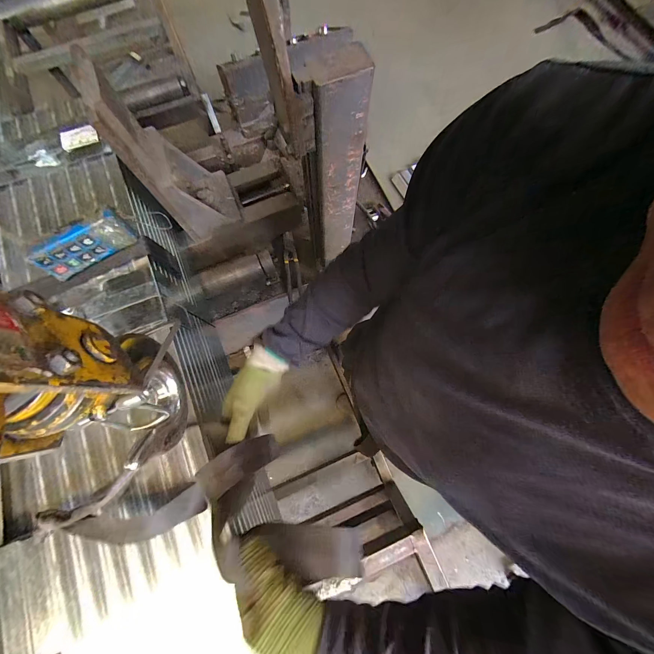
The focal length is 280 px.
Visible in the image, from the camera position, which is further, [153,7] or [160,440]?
[153,7]

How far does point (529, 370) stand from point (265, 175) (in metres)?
0.994

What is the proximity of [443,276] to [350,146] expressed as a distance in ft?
1.496

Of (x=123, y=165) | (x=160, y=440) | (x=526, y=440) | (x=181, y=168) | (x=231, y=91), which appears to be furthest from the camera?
(x=231, y=91)

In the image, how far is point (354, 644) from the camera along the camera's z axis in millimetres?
275

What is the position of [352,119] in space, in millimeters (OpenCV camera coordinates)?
(46, -367, 495)

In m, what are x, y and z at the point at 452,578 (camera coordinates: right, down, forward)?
(0.521, 1.044, 1.159)

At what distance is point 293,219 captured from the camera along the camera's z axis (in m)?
0.950

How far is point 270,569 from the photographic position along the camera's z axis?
0.959ft

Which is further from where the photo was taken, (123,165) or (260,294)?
(260,294)

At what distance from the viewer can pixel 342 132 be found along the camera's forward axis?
1.692 feet

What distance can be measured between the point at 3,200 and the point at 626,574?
1.025m

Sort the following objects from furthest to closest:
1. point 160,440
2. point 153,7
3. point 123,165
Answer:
point 153,7
point 123,165
point 160,440

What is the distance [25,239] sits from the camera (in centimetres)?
56.1

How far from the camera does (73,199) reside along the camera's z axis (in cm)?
57.8

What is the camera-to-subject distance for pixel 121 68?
5.392 feet

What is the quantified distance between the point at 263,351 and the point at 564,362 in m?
0.378

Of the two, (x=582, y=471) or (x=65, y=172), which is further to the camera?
(x=65, y=172)

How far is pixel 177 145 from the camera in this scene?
1.099 meters

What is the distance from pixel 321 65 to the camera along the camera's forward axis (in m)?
0.417

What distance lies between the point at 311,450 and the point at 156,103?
5.032ft

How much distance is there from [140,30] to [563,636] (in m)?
1.995

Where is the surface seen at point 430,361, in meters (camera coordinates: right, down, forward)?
(0.089, 0.030, 0.242)
